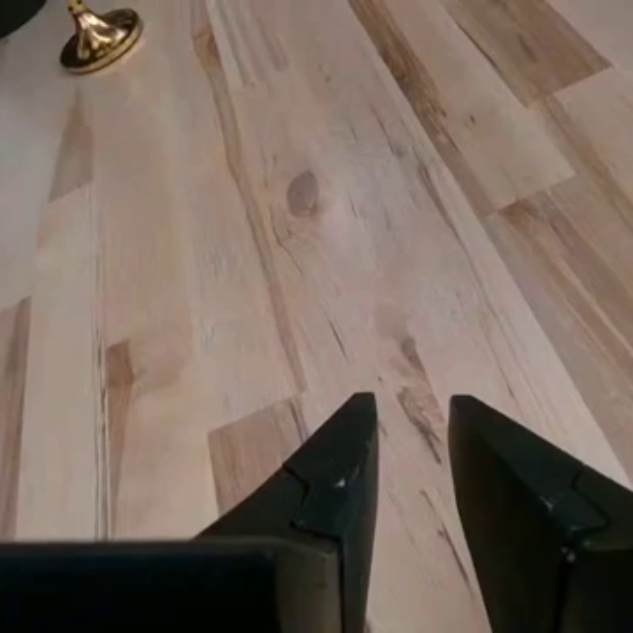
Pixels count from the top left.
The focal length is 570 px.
Q: Left/right offset of the holder at (x=97, y=36) with respect to the end effector?
A: 21.0 cm to the left
Q: What forward distance along the gripper's pointing direction separates the fingertips from the holder at (x=97, y=36)?
A: 36.5 cm
Q: in the cam frame, jaws up or down toward the holder at (x=97, y=36)
A: up
